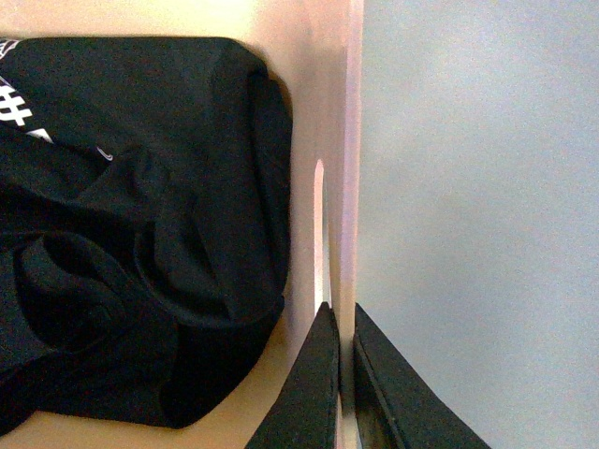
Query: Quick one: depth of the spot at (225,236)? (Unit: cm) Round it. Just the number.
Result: 19
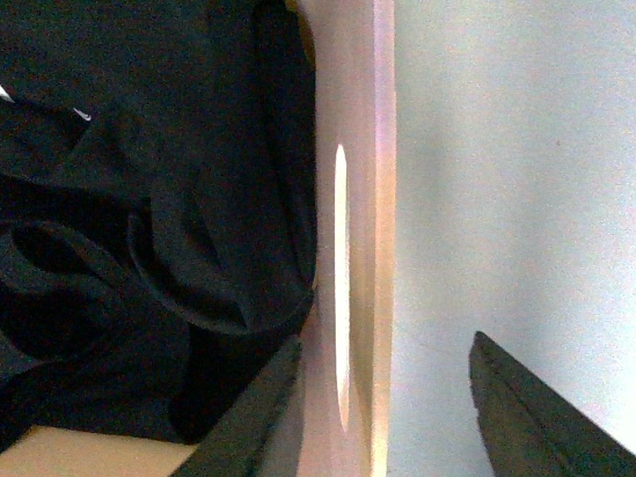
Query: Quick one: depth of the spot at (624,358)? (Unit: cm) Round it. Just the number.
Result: 34
